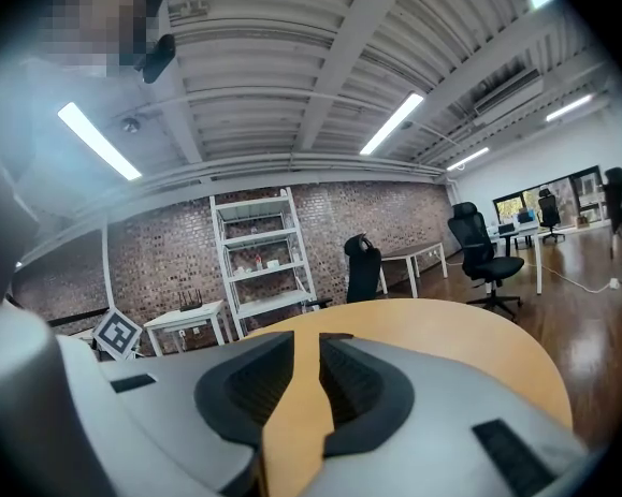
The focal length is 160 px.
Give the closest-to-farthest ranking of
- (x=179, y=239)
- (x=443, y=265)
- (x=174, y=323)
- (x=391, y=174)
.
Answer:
(x=174, y=323), (x=179, y=239), (x=443, y=265), (x=391, y=174)

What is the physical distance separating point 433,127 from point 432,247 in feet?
7.417

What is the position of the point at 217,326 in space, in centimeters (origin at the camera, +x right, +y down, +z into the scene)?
(-87.6, 73.4, 130.9)

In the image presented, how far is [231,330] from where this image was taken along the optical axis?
2003mm

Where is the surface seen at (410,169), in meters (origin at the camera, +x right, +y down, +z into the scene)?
(2.218, -1.775, 3.115)

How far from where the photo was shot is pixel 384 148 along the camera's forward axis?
8.435ft

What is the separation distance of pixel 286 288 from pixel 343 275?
0.946m

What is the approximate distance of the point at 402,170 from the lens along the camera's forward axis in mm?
3137

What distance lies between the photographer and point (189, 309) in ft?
5.035

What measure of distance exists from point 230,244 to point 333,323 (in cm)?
154.2

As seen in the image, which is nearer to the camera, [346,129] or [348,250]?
[348,250]

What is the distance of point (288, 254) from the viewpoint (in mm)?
2420

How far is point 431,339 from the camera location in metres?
0.320

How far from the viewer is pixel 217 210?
5.540 feet

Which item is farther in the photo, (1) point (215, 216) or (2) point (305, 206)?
(2) point (305, 206)

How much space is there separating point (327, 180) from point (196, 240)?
236.1 cm

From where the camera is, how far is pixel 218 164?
1828 millimetres

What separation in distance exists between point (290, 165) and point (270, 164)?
334 mm

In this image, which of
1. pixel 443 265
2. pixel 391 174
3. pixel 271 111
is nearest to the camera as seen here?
pixel 271 111

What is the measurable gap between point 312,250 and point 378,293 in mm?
1465

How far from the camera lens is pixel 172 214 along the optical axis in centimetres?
205.7

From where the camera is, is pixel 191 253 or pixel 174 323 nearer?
pixel 174 323

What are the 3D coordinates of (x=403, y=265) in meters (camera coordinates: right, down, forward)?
(1.874, 0.341, 3.050)
